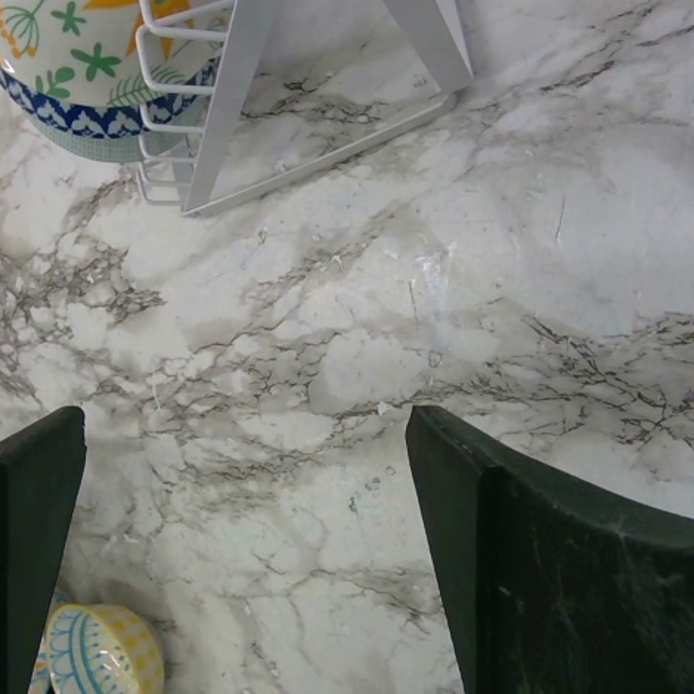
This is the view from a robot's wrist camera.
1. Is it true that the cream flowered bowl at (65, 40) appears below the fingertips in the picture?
no
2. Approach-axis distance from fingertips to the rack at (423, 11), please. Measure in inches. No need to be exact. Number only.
5
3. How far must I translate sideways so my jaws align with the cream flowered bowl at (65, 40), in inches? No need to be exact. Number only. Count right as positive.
-3
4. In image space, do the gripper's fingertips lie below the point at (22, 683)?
no
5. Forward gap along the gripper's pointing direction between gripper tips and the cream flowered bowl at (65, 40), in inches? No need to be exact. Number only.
6
